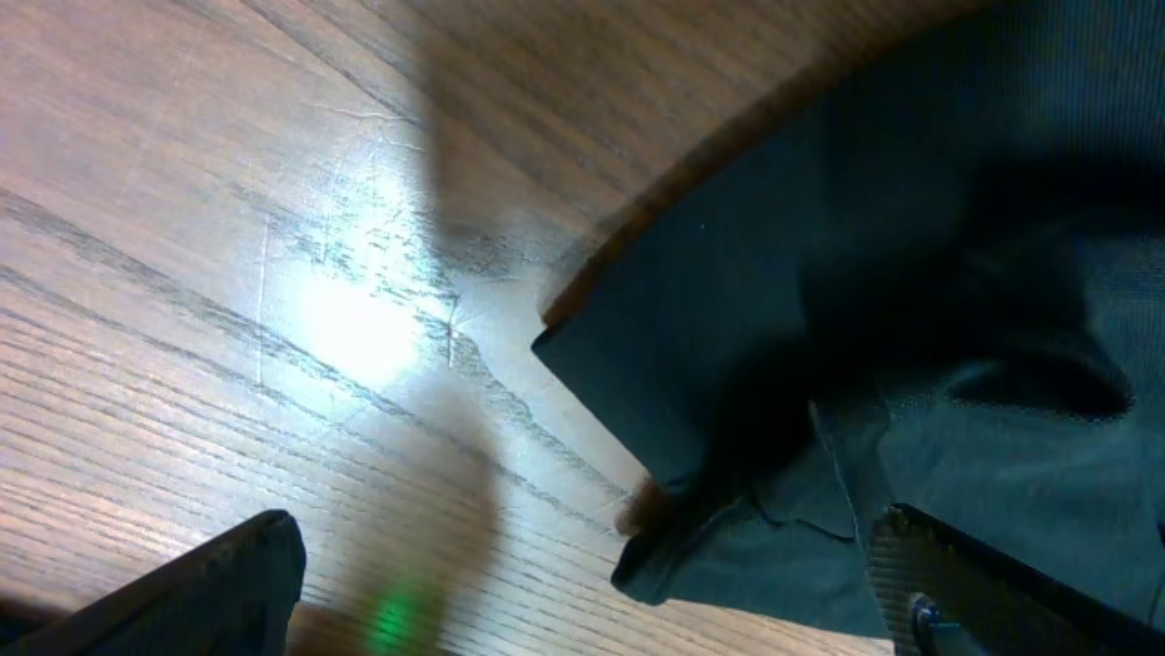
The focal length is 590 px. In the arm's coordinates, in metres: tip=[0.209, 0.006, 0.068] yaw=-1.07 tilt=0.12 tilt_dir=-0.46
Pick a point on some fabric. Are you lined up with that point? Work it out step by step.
Fabric: at (912, 257)
Spot straight below the gripper: (555, 336)
Offset right in the image ≈ 0.100 m
Offset up in the image ≈ 0.024 m
Image right, in the arm's axes = (cos(yaw), sin(yaw)) = (cos(-1.07), sin(-1.07)) = (0.480, -0.877)
Image up, in the arm's axes = (-sin(yaw), cos(yaw)) = (0.877, 0.480)
Move = offset right × image right + offset up × image up = 0.100 × (0.480, -0.877) + 0.024 × (0.877, 0.480) = (0.069, -0.076) m
Goal = tip + move = (0.209, 0.006) + (0.069, -0.076) = (0.278, -0.070) m
Distance to move = √(0.069² + (-0.076)²) = 0.103 m
Lined up (within 0.02 m)? 0.103 ≥ 0.02, so no
